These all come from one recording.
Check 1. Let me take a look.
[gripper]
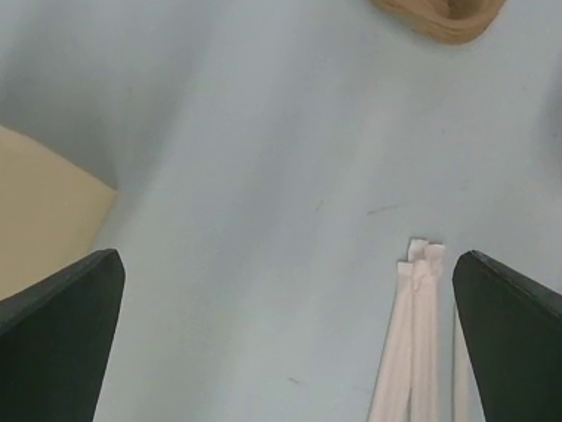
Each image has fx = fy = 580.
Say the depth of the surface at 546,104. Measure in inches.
17.3 inches
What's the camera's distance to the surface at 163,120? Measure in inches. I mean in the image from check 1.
17.1 inches
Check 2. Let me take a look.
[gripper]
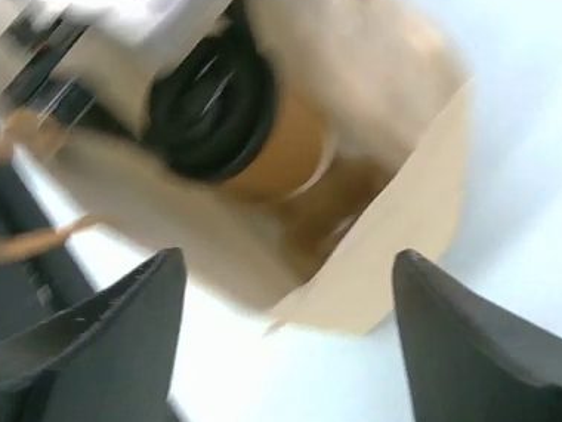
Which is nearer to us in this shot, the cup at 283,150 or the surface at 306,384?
the cup at 283,150
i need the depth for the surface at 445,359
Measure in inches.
3.9 inches
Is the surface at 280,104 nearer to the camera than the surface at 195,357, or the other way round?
the surface at 280,104
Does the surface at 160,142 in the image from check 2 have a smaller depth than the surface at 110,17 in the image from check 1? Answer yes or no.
yes
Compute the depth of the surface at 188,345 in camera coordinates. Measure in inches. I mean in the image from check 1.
16.7 inches
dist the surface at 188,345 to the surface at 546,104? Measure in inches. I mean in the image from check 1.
12.9 inches
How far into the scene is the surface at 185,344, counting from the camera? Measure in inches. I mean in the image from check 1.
16.6 inches
